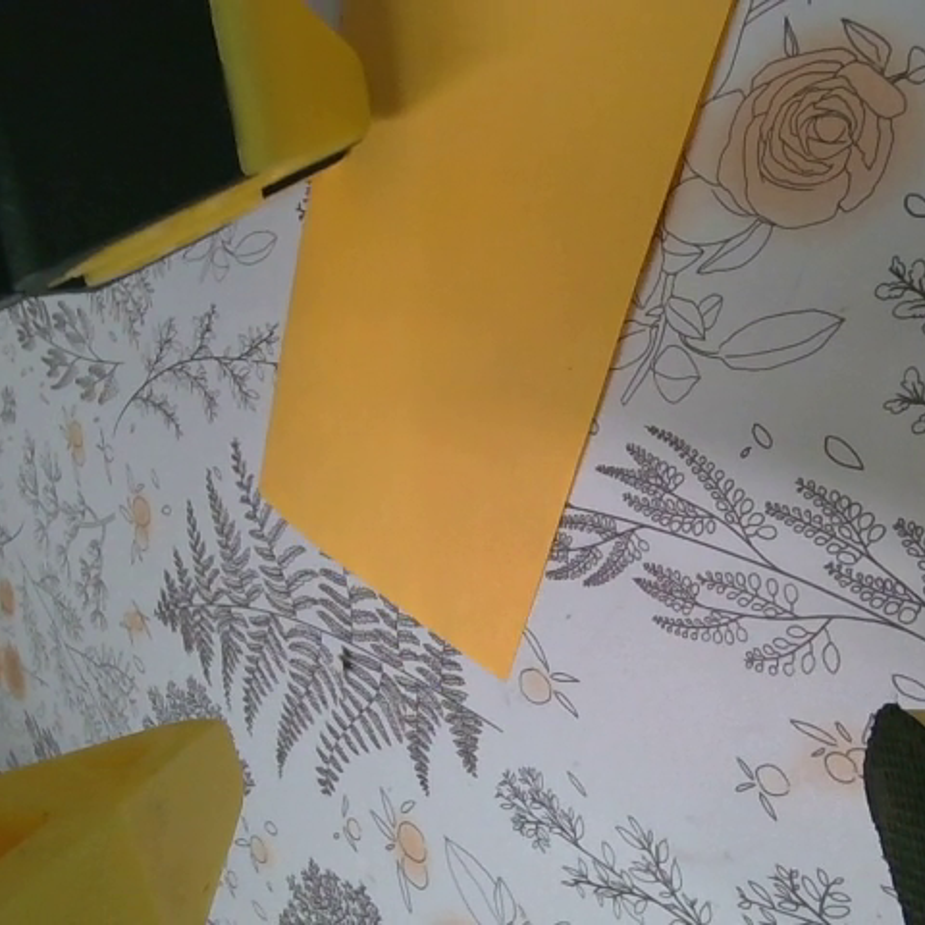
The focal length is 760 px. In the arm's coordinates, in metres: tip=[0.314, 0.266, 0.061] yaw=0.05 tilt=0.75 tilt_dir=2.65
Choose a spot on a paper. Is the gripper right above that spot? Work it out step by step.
Paper: at (476, 241)
Spot straight below the gripper: (729, 646)
Error right in the picture ≈ -0.052 m
Error up in the picture ≈ 0.076 m
Picture right, in the arm's axes = (cos(yaw), sin(yaw)) = (cos(0.05), sin(0.05)) = (0.999, 0.050)
Picture up, in the arm's axes = (-sin(yaw), cos(yaw)) = (-0.050, 0.999)
Move = error right × picture right + error up × picture up = -0.052 × (0.999, 0.050) + 0.076 × (-0.050, 0.999) = (-0.056, 0.073) m
Target = tip + move = (0.314, 0.266) + (-0.056, 0.073) = (0.258, 0.339) m
Length of the move = √((-0.056)² + 0.073²) = 0.092 m
Lined up (within 0.02 m)? 0.092 ≥ 0.02, so no
